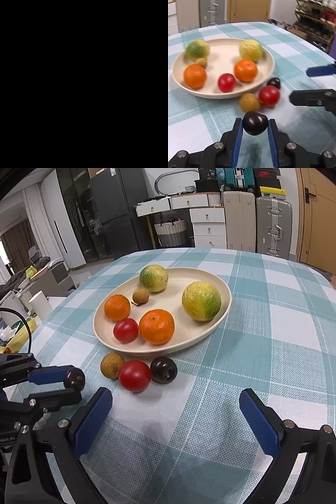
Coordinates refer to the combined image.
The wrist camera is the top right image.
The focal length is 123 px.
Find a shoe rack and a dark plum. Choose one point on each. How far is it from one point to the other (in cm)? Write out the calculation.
Shoe rack: pixel (318, 13), depth ≈ 153.9 cm
Dark plum: pixel (255, 126), depth ≈ 10.5 cm
Offset across the image ≈ 167.7 cm
Depth offset = 153.9 - 10.5 = 143.4 cm
Total distance = √(offset across the image² + depth offset²) = √(167.7² + 143.4²) = 220.7 cm
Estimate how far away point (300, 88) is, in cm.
26.8
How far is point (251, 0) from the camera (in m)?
2.197
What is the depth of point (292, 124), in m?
0.200
